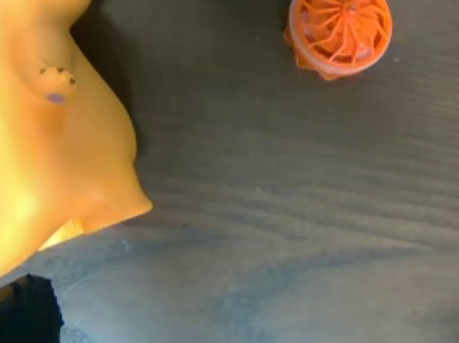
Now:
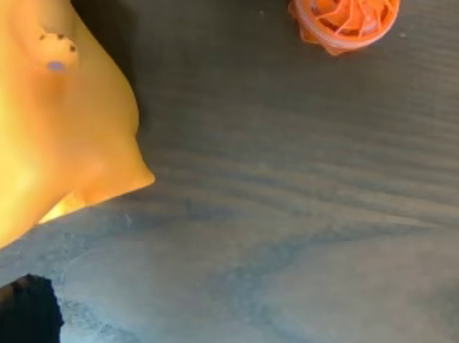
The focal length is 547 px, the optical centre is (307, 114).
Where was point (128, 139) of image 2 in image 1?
[126, 168]
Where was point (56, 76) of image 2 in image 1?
[55, 107]
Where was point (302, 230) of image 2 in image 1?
[298, 253]
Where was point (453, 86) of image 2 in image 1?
[446, 109]
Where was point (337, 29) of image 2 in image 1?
[331, 55]
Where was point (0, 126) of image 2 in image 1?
[1, 157]
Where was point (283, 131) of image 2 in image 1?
[279, 156]
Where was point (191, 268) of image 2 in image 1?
[189, 293]
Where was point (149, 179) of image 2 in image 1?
[147, 206]
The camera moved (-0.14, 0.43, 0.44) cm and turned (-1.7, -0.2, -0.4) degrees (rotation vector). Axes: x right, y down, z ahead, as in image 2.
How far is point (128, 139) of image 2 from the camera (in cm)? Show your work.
Match in image 1: (126, 168)
Lens distortion: small
Corrected for the turn = (126, 168) rotated by (1.7, 0.2, 0.4) degrees = (128, 150)
Disparity in y = 150 - 139 = 11 px
Pixels from centre = 150 - 114 = 36 px
Depth = (focal length * move down - pixels from centre * move ahead) / disparity = (547 * 0.43 - 36 * 0.44) / 11 = (235.21 - 15.84) / 11 = 219.37 / 11 = 19.9 cm
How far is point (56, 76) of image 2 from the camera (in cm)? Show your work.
Match in image 1: (55, 107)
Lens distortion: small
Corrected for the turn = (55, 107) rotated by (1.7, 0.2, 0.4) degrees = (57, 89)
Disparity in y = 89 - 76 = 13 px
Pixels from centre = 89 - 114 = -25 px
Depth = (focal length * move down - pixels from centre * move ahead) / disparity = (547 * 0.43 - (-25) * 0.44) / 13 = (235.21 - (-11)) / 13 = 246.21 / 13 = 18.9 cm
